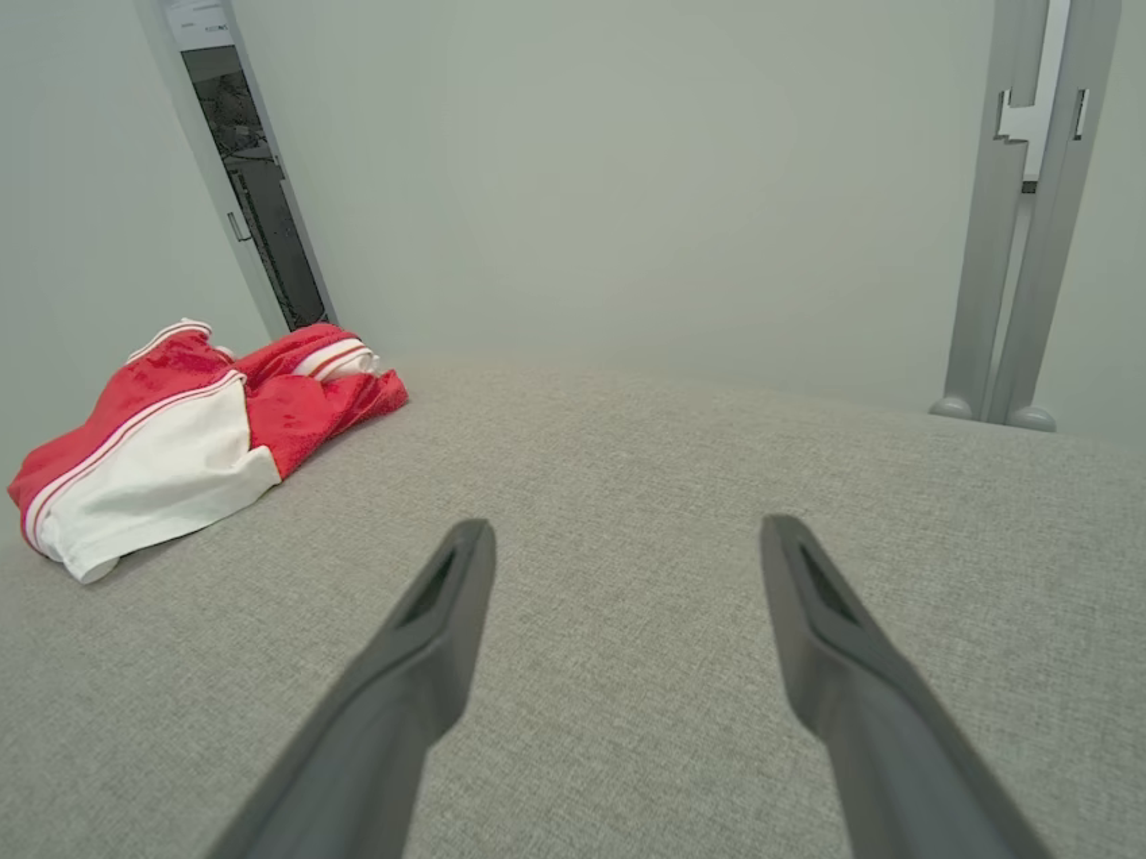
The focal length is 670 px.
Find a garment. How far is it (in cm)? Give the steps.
Location: (172, 445)
Edge pixels: (22, 536), (342, 329)
Size in the image = √((342 − 22)² + (536 − 329)²) = 381 px
True size ≈ 22.6 cm
Depth = focal length × true size ÷ size in the image = 670 × 22.6 ÷ 381 = 39.7 cm
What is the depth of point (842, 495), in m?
0.303
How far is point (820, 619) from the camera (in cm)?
8.6
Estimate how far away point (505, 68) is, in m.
0.732
